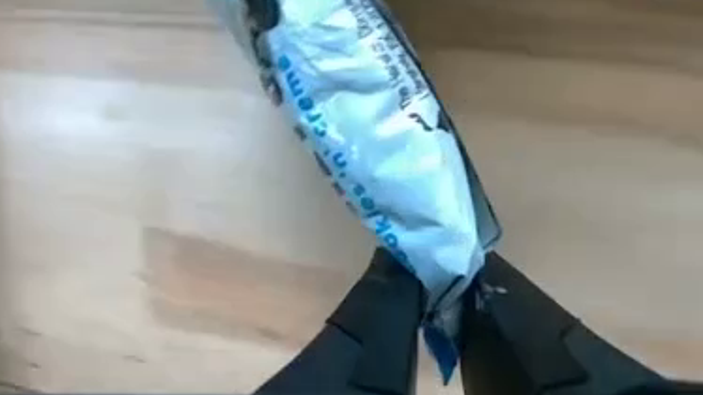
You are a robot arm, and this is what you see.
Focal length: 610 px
The range from the camera to pixel column 297, row 333 is 13.5 cm.
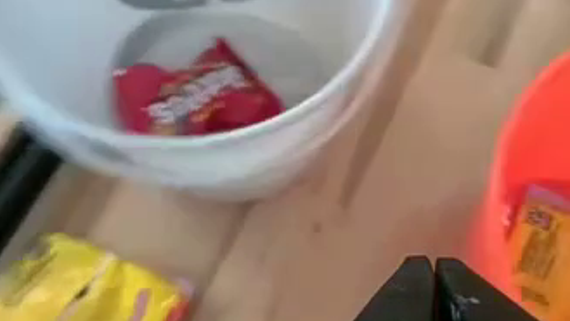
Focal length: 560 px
The range from the camera to the red candy near column 198, row 92 is 28.3 cm.
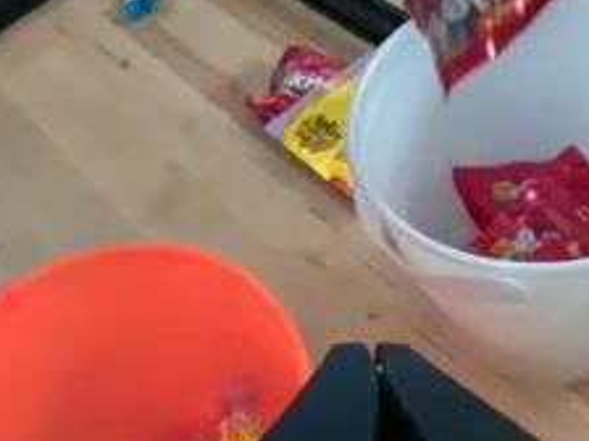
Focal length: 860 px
The range from the camera to pixel column 469, row 182 is 40.8 cm.
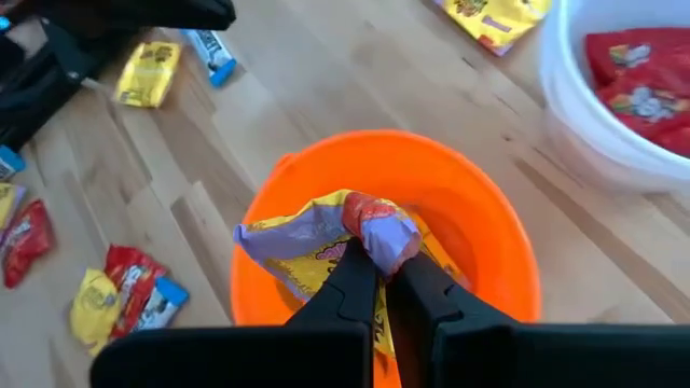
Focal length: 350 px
The range from the camera to the orange cup near column 491, row 231 is 17.5 cm.
